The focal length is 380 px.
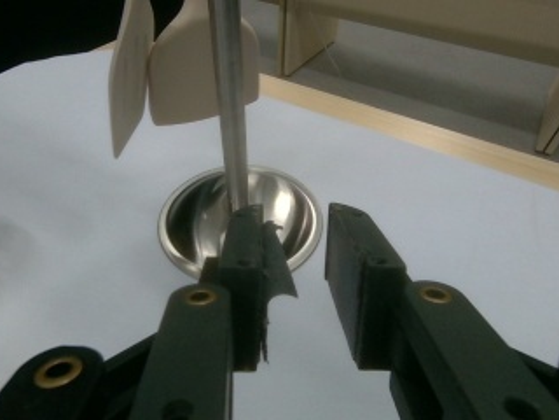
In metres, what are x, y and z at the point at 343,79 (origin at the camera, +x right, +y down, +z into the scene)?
(0.310, -0.637, 1.875)

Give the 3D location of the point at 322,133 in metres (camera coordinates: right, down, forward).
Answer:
(0.049, -0.088, 0.444)

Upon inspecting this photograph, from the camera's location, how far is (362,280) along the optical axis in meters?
0.077

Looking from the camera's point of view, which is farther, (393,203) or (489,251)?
(393,203)

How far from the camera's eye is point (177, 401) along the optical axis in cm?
4.7

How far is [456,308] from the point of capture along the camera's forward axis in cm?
6.7

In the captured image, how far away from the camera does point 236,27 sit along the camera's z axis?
0.729ft

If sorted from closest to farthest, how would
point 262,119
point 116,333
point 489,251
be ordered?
point 116,333, point 489,251, point 262,119

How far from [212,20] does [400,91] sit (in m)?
1.752

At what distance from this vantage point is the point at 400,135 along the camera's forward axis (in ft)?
1.566

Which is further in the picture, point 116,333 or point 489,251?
point 489,251

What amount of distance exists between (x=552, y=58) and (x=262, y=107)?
4.294ft

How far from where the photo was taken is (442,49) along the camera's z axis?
213.0cm

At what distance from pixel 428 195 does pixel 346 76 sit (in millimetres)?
1672

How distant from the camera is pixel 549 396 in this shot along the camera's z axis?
49 mm

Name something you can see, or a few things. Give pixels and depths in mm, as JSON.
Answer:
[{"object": "pole", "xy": [231, 105], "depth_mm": 256}]

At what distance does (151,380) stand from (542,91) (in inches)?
88.18

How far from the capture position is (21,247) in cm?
31.5
